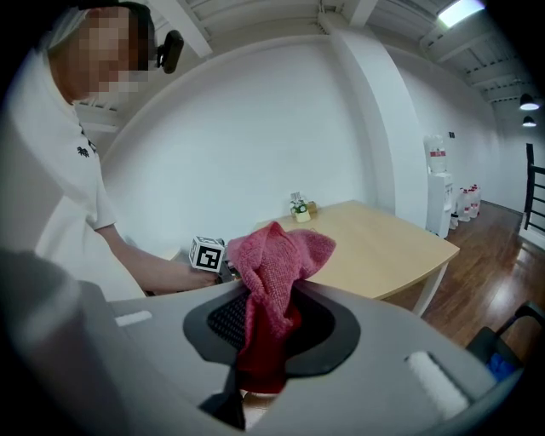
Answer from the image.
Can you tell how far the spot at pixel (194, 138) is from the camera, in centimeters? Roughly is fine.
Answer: 109 centimeters from the camera.
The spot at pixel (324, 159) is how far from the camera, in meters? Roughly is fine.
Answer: Roughly 1.07 meters.
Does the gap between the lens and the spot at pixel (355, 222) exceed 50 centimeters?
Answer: yes
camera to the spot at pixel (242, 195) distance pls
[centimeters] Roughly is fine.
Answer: Somewhere near 122 centimeters.
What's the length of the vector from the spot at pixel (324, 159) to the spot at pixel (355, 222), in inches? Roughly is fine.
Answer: About 26 inches.
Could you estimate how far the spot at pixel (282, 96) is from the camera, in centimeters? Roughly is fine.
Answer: Maybe 93 centimeters.
